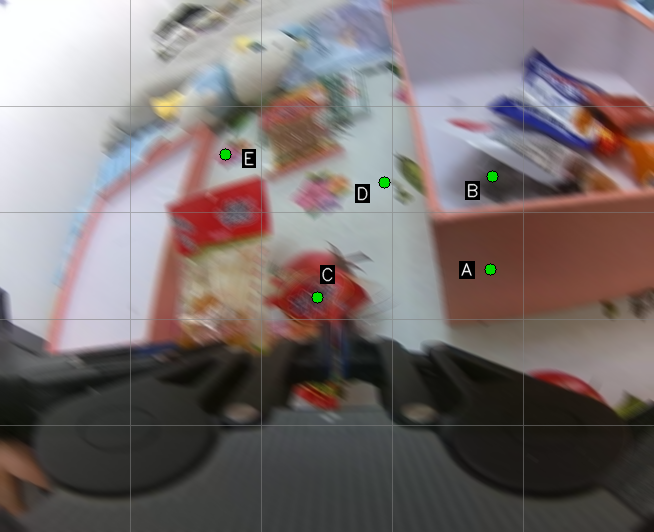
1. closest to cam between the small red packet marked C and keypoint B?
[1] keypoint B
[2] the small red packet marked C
[2]
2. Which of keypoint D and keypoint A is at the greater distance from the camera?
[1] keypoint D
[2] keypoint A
[1]
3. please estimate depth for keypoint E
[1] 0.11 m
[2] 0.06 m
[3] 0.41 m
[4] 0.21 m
[3]
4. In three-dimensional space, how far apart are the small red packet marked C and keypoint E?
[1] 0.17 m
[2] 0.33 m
[2]
